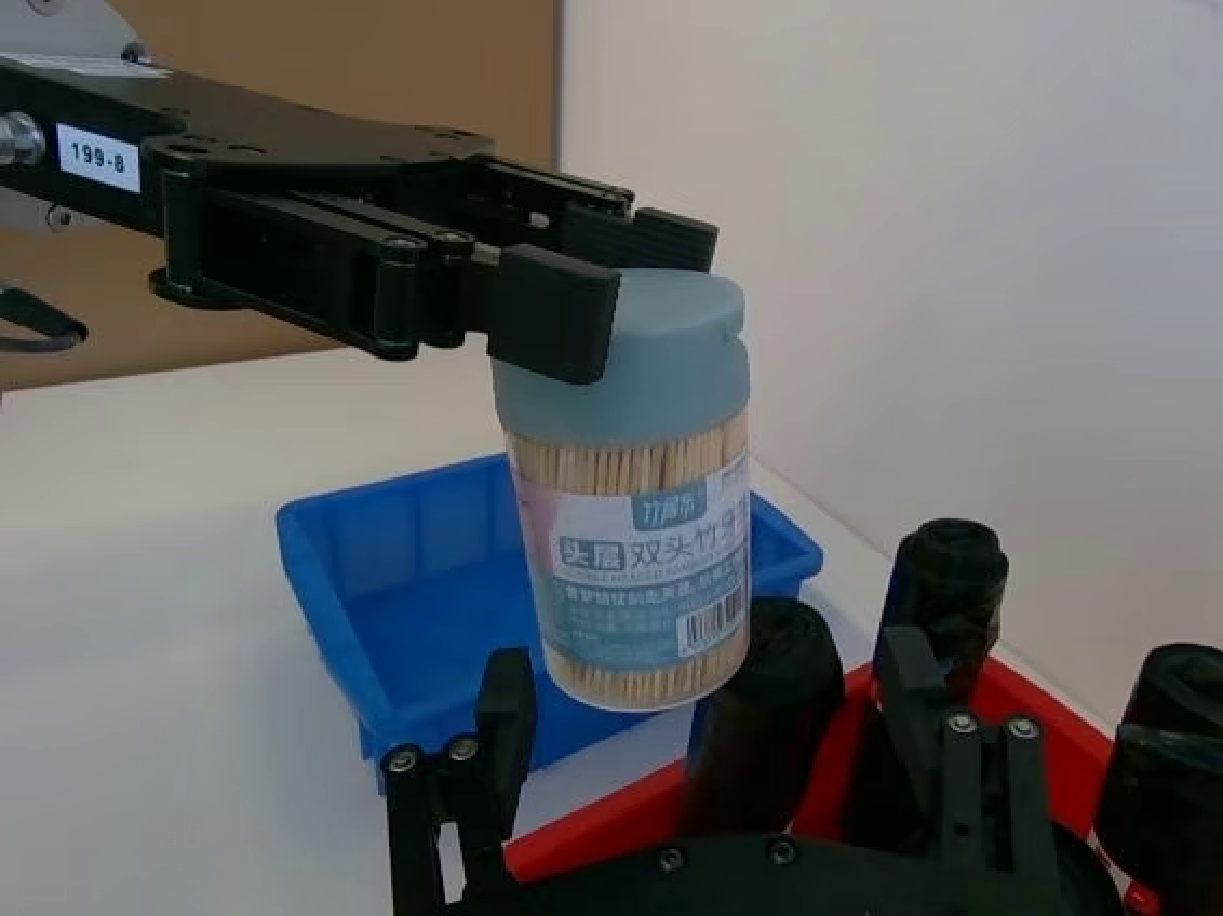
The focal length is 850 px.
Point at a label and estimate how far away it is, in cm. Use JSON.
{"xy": [640, 575], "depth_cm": 16.1}
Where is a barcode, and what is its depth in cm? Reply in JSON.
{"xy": [714, 623], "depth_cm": 17.2}
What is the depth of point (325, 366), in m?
0.765
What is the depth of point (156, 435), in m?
0.639
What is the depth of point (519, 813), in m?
0.382
